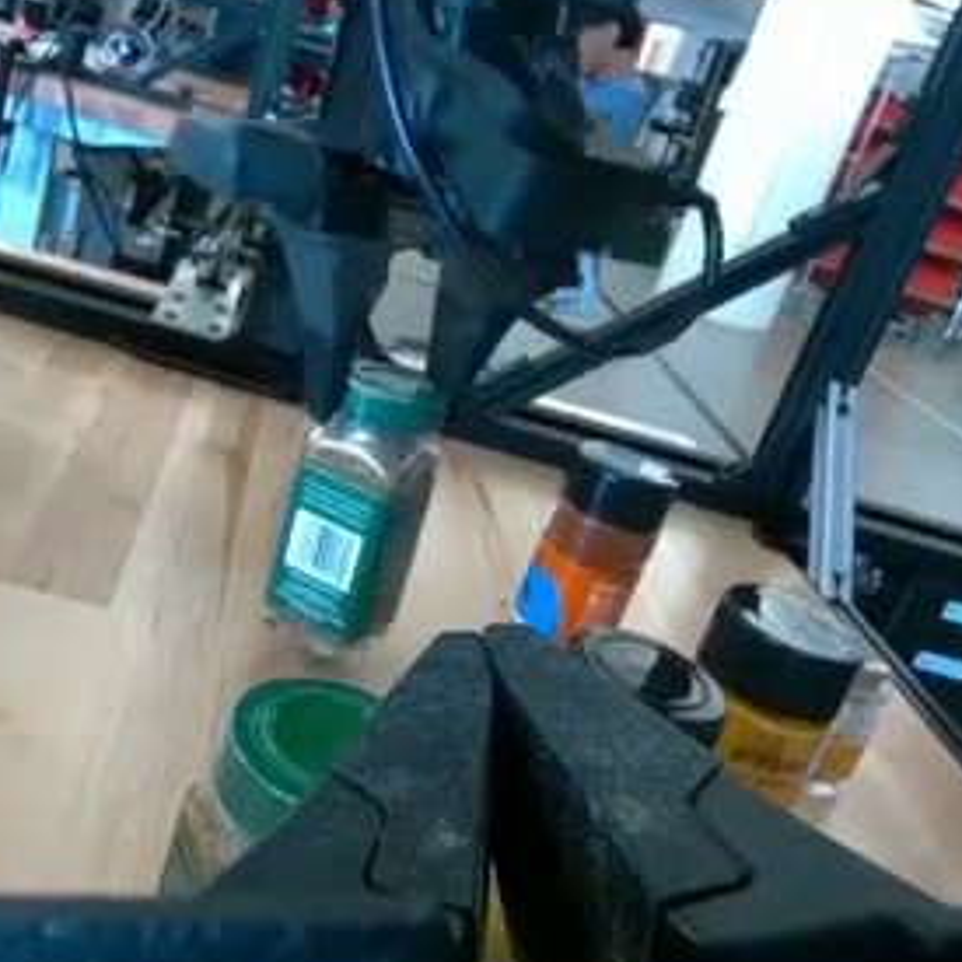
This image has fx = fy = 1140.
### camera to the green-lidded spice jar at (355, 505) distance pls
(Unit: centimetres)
I'd estimate 41.7 cm.

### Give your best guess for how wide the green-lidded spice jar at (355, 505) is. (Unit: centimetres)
The green-lidded spice jar at (355, 505): about 4.9 cm.

